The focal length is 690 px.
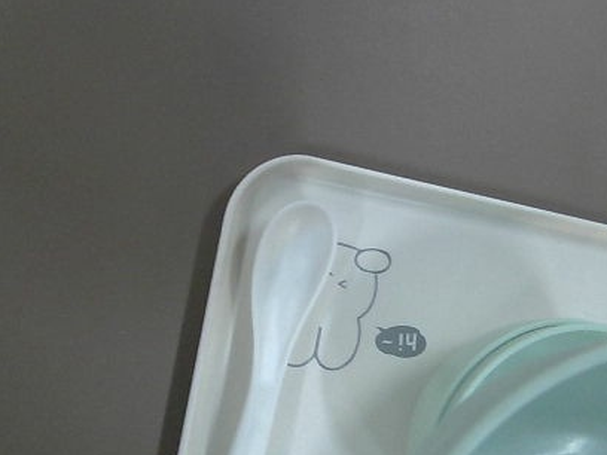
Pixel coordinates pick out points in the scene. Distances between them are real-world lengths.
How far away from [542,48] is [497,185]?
0.08m

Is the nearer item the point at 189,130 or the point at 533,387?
the point at 533,387

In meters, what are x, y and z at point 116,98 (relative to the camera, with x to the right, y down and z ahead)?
(-0.081, -0.056, 0.305)

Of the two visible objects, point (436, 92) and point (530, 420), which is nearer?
point (530, 420)

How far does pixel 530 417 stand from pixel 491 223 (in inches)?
7.18

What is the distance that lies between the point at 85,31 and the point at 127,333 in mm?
132

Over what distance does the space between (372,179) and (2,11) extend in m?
0.18

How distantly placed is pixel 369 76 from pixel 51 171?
0.509 feet

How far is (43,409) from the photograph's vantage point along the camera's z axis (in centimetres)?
29.7

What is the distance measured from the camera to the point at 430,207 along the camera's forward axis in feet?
1.16

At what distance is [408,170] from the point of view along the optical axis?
35.0cm

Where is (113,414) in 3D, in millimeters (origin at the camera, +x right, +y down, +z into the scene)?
(-85, 83, 306)

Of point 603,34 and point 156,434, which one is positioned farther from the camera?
point 603,34

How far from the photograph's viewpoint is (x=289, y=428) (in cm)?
33.0

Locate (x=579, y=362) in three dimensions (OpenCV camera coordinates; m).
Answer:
(0.074, 0.036, 0.184)

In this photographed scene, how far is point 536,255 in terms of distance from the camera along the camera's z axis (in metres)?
0.37

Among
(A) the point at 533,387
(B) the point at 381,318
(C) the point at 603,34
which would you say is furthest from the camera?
(C) the point at 603,34

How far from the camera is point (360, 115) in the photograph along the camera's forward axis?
34.1 cm

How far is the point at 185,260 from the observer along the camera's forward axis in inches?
12.40

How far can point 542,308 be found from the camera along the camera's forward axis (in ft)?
1.23

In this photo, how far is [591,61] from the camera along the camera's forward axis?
0.39 metres

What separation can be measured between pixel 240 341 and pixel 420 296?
0.321 feet

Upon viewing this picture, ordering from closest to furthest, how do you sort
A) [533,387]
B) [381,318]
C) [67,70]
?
[533,387] → [67,70] → [381,318]
